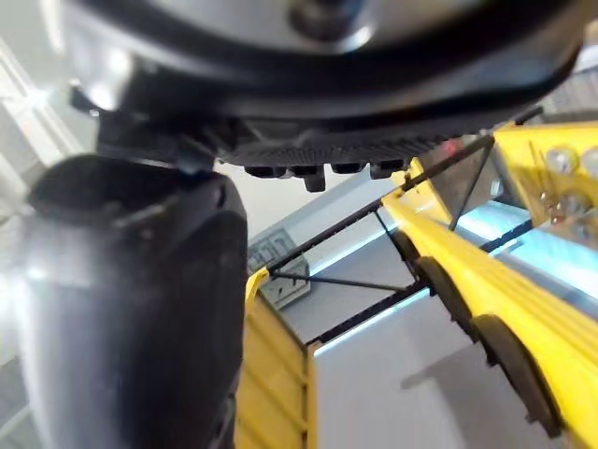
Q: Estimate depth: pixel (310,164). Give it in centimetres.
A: It's 7.8 cm away.
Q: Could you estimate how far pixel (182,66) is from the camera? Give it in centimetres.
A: It's roughly 4.5 cm from the lens.
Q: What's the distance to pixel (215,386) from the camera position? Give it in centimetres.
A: Looks like 6.2 cm.
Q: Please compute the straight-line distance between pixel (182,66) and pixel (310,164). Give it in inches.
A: Looks like 1.6 in.
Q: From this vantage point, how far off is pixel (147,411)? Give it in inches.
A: Estimated at 1.8 in.
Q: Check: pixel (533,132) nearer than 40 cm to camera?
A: No
